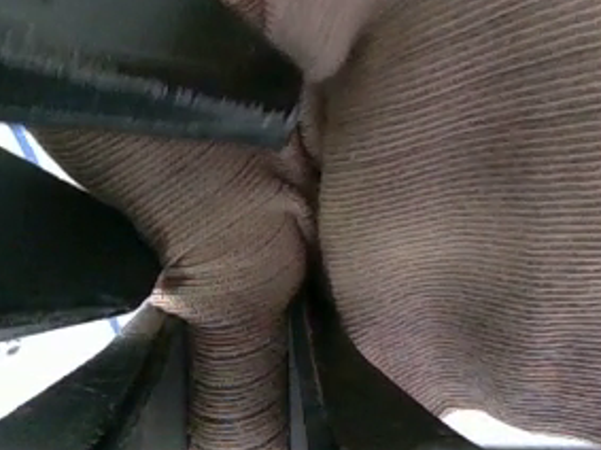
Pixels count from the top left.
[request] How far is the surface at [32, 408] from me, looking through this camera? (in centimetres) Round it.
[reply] 9cm, roughly.
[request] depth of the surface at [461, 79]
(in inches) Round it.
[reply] Close to 4in.
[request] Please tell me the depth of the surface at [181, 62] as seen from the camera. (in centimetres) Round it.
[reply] The camera is 8cm from the surface at [181, 62].
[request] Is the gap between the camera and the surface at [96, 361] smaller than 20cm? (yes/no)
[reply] yes
